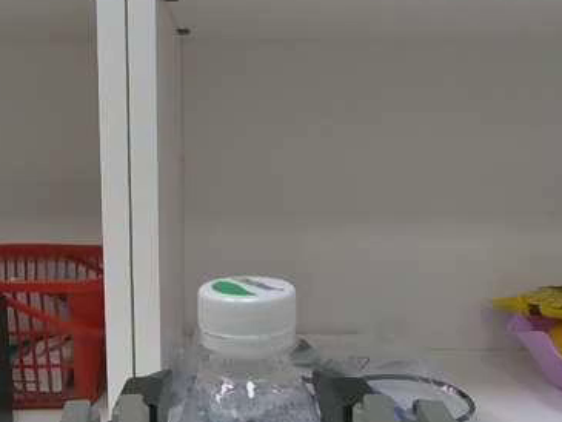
Range to pixel column 401, row 57? Answer: Depth: 25.2 in.
Range to pixel column 167, row 291? Answer: Depth: 17.8 in.
Range to pixel column 25, row 108? Answer: Depth: 24.0 in.
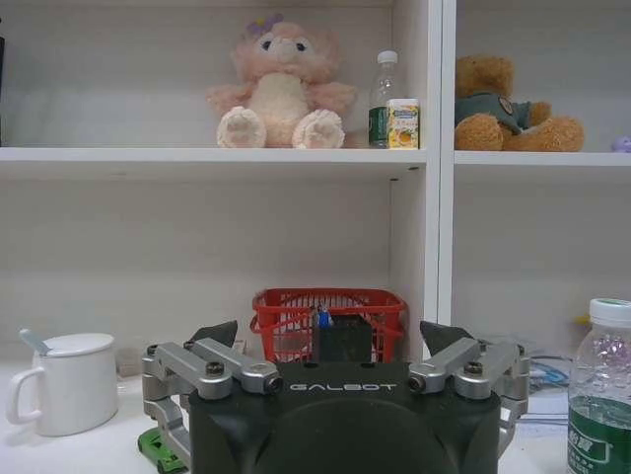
Range to pixel column 604, row 157? Answer: Depth: 20.9 in.
Range to pixel column 591, row 27? Answer: Depth: 29.7 in.
Range to pixel column 182, row 106? Answer: Depth: 29.9 in.
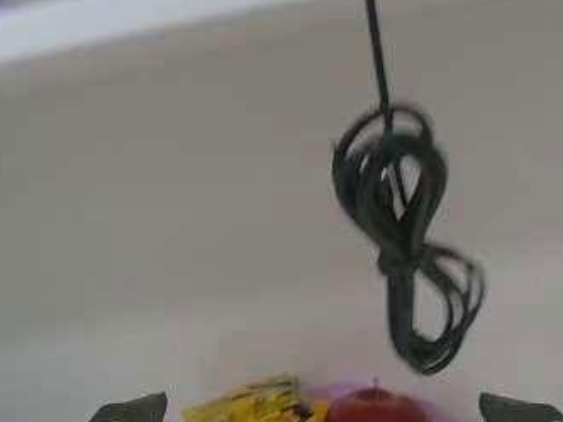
Range to the yellow packet at pixel column 248, row 417? Answer: Depth: 17.8 in.
Range to pixel column 507, row 234? Answer: Depth: 20.0 in.
Range to pixel column 490, row 126? Answer: Depth: 19.4 in.
